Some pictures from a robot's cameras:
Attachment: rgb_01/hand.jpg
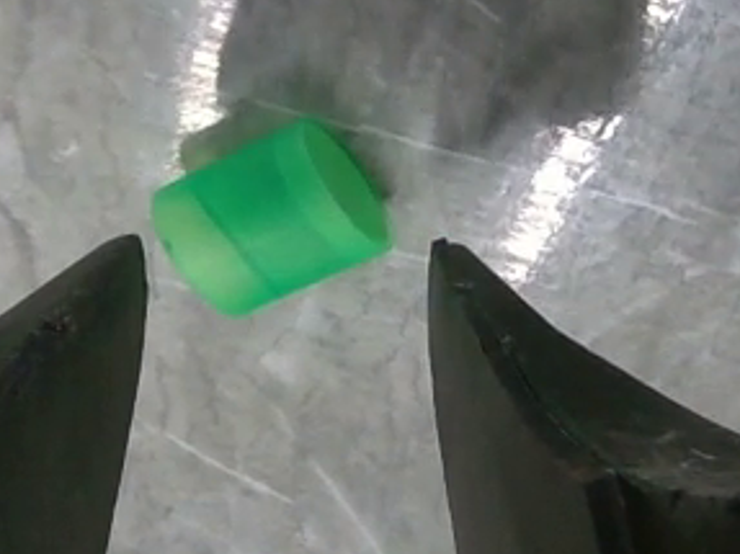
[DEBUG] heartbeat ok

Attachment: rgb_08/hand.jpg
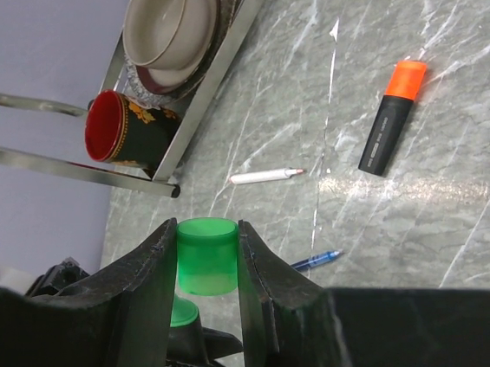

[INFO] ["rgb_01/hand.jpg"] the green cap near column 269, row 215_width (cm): 3.3
